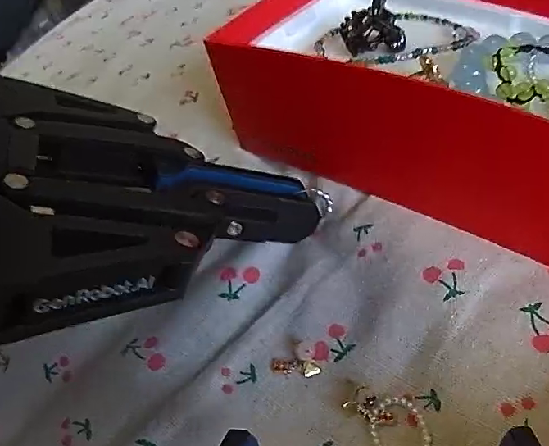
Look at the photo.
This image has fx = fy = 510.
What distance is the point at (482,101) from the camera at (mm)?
Around 124mm
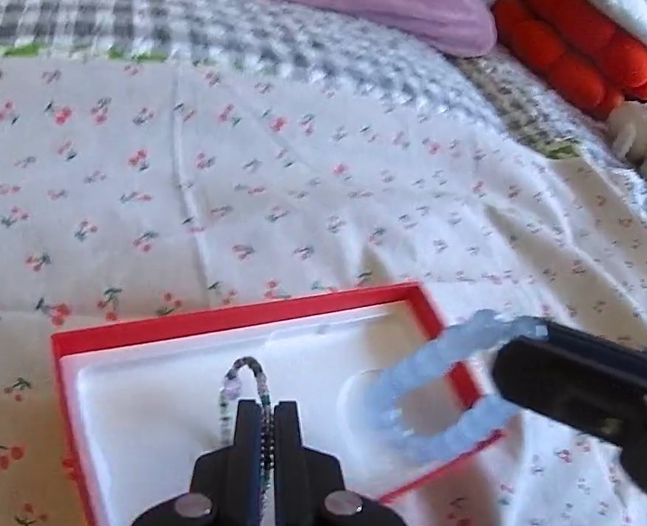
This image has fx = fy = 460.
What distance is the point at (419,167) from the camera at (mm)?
Around 404mm
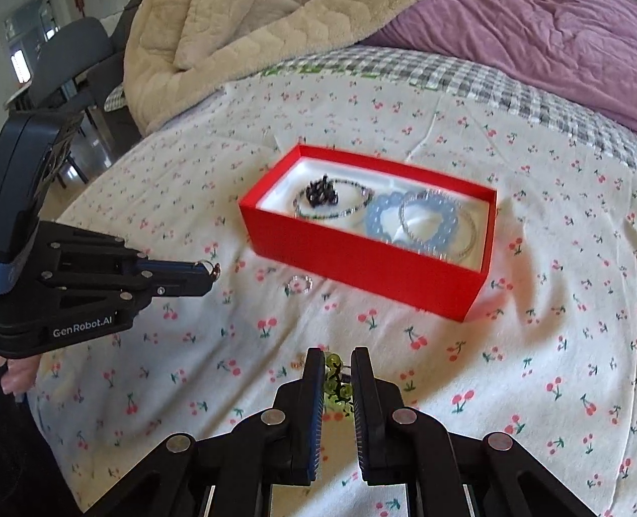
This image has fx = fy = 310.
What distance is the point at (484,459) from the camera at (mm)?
Around 55mm
